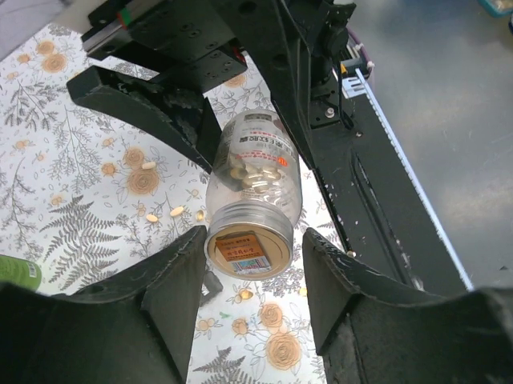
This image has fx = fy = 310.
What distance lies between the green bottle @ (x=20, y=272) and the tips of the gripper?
approx. 35.3 centimetres

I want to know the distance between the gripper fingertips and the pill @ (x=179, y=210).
approx. 29.4 centimetres

